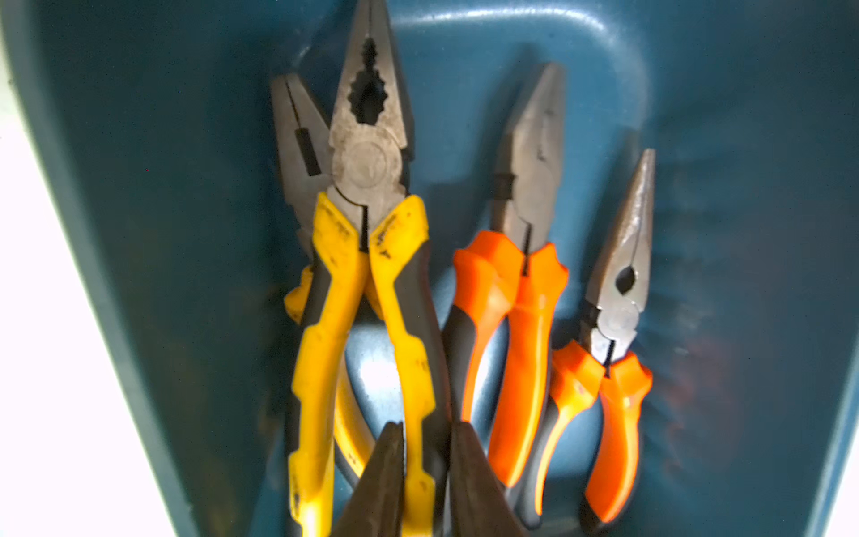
(1) Answer right or left: where is the largest yellow pliers @ [371, 239] relative to the dark teal storage box @ [726, 84] in the photo?
Solution: Left
(2) If someone slid the largest yellow pliers @ [371, 239] over to the dark teal storage box @ [726, 84], would it travel up or down in the frame?
Solution: Up
(3) moving the gripper 2 cm forward: do the fingertips end up short of the dark teal storage box @ [726, 84]? (yes/no)
Solution: Yes
